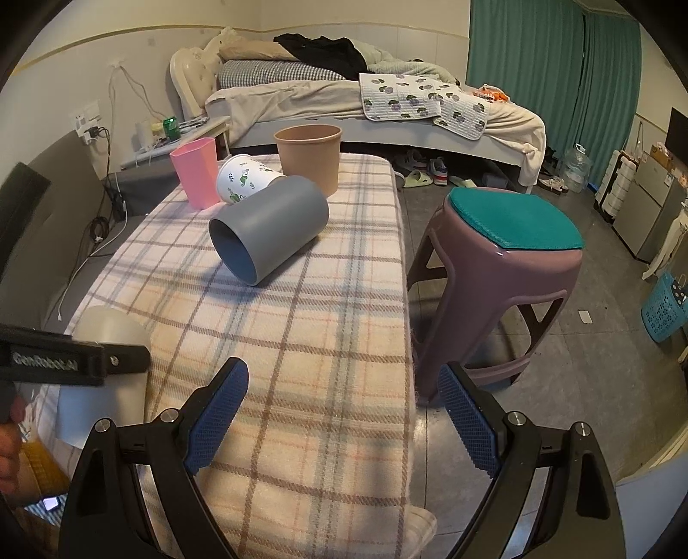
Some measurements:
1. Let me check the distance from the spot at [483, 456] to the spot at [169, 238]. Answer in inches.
It comes to 15.0 inches.
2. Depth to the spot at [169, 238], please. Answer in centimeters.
29.6 centimeters.
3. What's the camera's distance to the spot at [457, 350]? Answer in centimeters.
49.2 centimeters or so.
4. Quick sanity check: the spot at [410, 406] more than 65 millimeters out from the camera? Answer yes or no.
Yes
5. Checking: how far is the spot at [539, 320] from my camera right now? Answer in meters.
Its depth is about 0.603 meters.
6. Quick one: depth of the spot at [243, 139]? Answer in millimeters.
That's 1261 millimeters.
